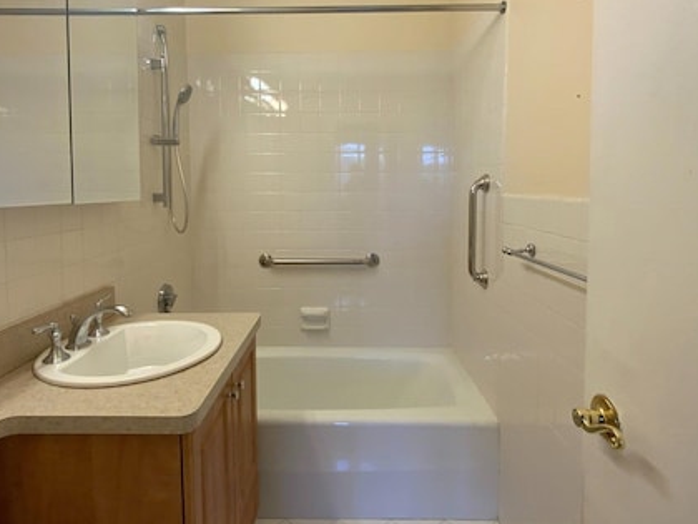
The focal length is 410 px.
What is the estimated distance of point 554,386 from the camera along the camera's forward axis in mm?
1267

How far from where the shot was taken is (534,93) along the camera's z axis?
1.30m

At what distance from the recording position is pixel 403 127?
229 centimetres

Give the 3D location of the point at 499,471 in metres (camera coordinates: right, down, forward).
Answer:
(0.59, 0.81, 1.78)

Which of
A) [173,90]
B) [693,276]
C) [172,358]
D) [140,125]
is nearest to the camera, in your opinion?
[693,276]

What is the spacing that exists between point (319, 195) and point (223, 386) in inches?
55.8

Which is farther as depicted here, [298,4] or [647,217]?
[298,4]

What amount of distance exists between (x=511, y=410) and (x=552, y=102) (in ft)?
3.60

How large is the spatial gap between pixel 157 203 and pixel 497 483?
6.31ft

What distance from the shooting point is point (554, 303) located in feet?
4.04

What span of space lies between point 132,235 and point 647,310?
1773 mm

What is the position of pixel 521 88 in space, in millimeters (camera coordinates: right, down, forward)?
(601, -613, 1395)

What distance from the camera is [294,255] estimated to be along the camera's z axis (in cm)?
241

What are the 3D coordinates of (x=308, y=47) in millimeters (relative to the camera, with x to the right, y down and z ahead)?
(-237, -1232, 2205)

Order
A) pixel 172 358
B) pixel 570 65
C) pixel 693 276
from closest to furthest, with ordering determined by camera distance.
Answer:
pixel 693 276
pixel 570 65
pixel 172 358

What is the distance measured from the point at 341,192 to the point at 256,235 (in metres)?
0.56

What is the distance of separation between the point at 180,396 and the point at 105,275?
822 mm

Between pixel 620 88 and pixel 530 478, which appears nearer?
pixel 620 88

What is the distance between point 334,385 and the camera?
243 cm

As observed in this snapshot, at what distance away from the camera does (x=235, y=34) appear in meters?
2.19

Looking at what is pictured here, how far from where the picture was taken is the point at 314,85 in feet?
7.35

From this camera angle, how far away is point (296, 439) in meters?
1.76

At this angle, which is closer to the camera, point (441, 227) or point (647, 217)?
point (647, 217)
